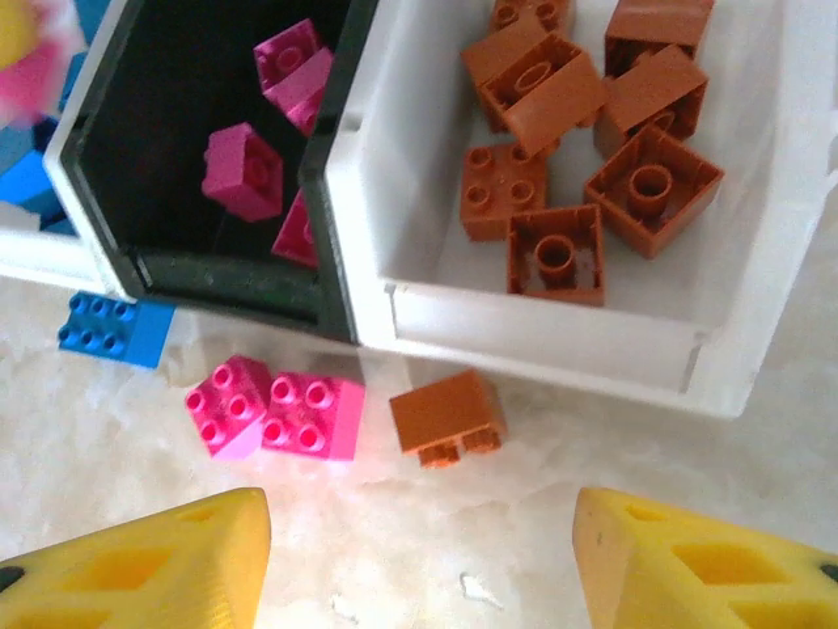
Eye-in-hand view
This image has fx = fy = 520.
> For alignment with the black container at [176, 79], how should the TCP move across and up or down in its own frame?
0.107m left, 0.070m up
> Which is closer to your fingertips, the orange lego at [455, 413] or the blue lego at [102, 328]?
the orange lego
> From this vantage point, how far off is the black container at [176, 79]?
approximately 0.224m
